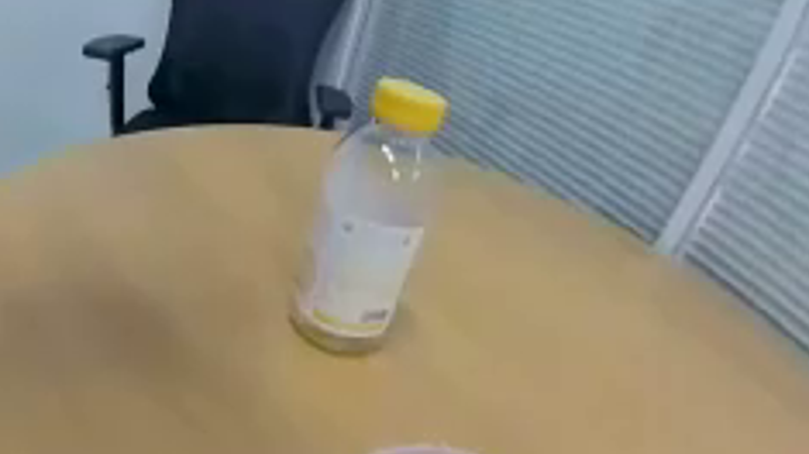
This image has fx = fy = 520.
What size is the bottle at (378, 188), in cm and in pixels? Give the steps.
Actual size ≈ 17.6 cm
Endpoints: (337, 353), (406, 79)
Size in pixels = √((406 - 337)² + (353 - 79)²) = 283 px
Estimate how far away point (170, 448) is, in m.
0.252
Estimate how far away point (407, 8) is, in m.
1.293
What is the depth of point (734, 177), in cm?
69.9
